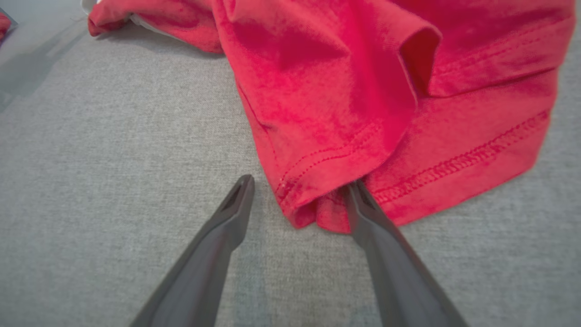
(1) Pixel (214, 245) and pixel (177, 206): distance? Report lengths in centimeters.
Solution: 5.2
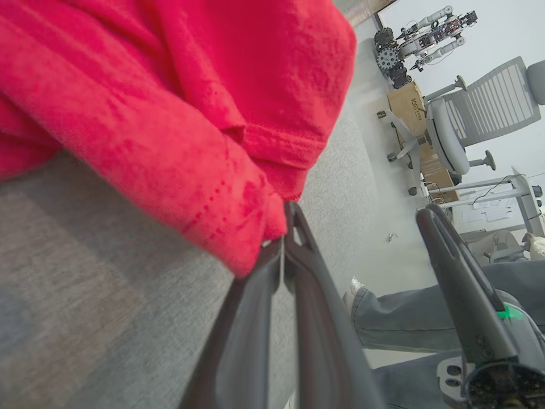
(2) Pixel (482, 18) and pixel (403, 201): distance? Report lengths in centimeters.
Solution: 245.8
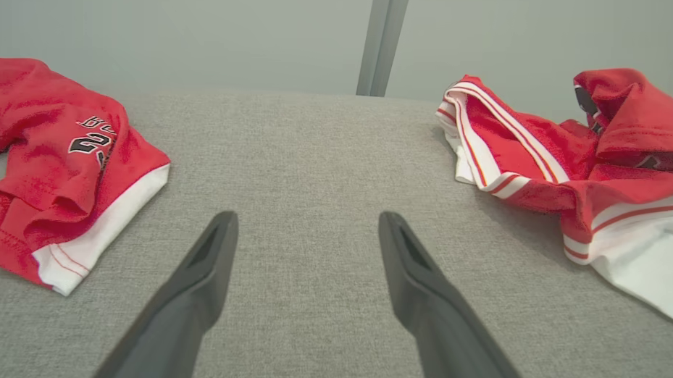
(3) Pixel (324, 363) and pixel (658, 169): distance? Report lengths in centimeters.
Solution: 28.2
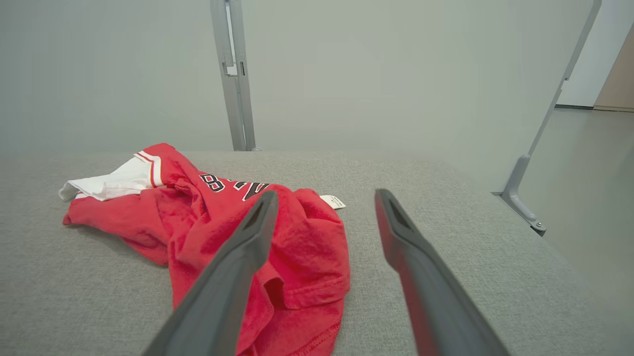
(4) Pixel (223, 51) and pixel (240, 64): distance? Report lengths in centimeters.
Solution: 5.4
